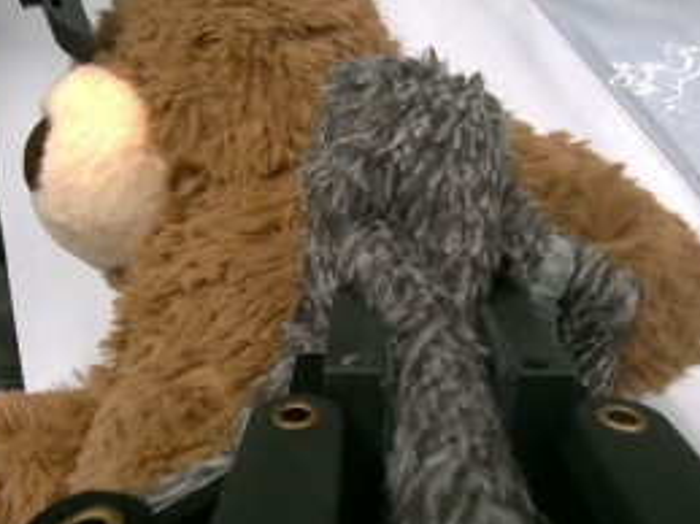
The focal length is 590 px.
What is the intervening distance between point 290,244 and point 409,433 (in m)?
0.10

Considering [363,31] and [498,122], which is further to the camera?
[363,31]

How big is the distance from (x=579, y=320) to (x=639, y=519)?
5.3 centimetres

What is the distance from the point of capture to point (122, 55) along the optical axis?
7.76 inches

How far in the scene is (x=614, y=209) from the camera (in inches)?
5.56

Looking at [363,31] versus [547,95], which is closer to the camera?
[363,31]

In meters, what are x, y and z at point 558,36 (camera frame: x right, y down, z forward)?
(0.115, -0.124, 0.323)

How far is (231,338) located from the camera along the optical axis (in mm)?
158

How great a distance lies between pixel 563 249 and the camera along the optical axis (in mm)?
100

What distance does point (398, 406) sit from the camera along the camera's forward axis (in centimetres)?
7.4

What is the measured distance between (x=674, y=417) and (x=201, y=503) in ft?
0.66

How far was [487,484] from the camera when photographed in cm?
6.5

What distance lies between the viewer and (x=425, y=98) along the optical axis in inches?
4.11

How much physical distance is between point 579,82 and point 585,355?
9.54 inches

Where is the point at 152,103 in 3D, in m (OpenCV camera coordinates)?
(-0.062, -0.050, 0.187)

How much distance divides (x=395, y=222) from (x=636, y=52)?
0.28 meters

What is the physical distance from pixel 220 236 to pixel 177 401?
0.165 ft

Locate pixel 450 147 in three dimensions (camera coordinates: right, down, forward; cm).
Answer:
(1.7, -1.9, 9.7)

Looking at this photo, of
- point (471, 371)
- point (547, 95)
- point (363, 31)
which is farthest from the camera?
point (547, 95)

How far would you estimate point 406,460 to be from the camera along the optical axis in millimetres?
68

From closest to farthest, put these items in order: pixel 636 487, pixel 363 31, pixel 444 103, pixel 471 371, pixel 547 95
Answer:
pixel 636 487 → pixel 471 371 → pixel 444 103 → pixel 363 31 → pixel 547 95

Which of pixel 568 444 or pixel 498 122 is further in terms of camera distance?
pixel 498 122

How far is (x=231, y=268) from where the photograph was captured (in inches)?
6.63
